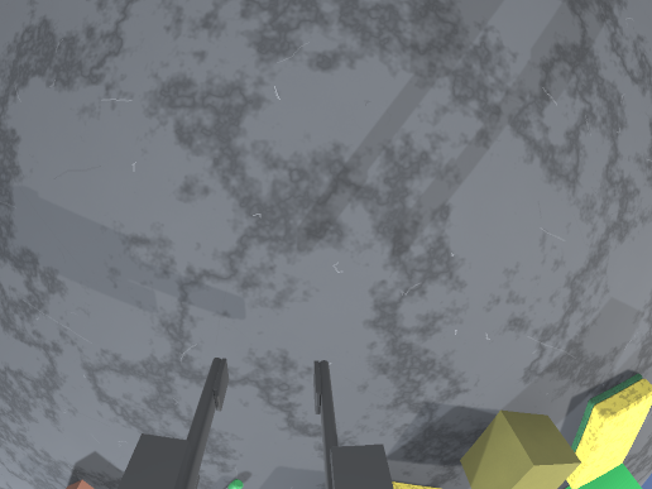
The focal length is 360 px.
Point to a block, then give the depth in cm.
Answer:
(517, 463), 14.3 cm

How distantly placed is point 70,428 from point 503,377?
0.27 m

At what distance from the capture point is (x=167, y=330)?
0.15m

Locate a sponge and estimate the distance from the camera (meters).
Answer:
[610, 428], 0.163 meters

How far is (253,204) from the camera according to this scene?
13.3 centimetres

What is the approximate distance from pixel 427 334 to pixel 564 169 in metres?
0.10

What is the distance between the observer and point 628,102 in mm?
125

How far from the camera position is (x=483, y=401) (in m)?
0.17

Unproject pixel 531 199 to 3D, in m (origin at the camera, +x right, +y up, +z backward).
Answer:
(0.090, 0.019, -0.138)

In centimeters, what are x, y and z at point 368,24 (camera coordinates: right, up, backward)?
(1.7, 8.1, -11.5)

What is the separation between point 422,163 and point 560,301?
4.16 inches

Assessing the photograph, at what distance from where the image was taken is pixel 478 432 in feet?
0.59

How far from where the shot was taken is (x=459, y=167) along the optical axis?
0.435 feet

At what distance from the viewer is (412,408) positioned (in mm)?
168

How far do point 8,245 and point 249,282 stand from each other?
133mm

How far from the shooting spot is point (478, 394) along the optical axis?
6.65 inches
